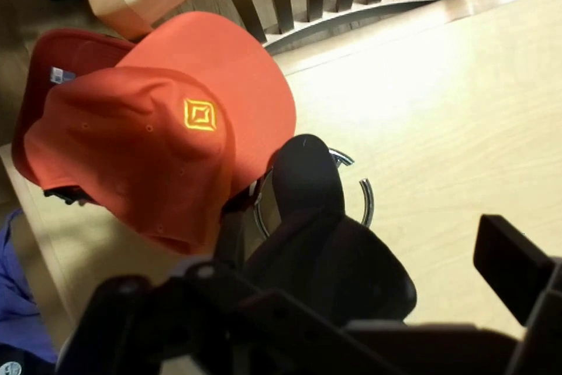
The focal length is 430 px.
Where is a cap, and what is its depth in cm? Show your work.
Pixel: (157, 132)
Endpoints: (108, 209), (201, 12)
Span in pixels = sqrt((201 - 108)^2 + (209 - 12)^2) = 218 px
Actual span ≈ 20.8 cm
Depth = focal length * actual span / span in pixels = 430 * 20.8 / 218 = 41.0 cm
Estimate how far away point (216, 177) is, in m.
0.390
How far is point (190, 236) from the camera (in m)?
0.378
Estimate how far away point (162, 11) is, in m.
0.398
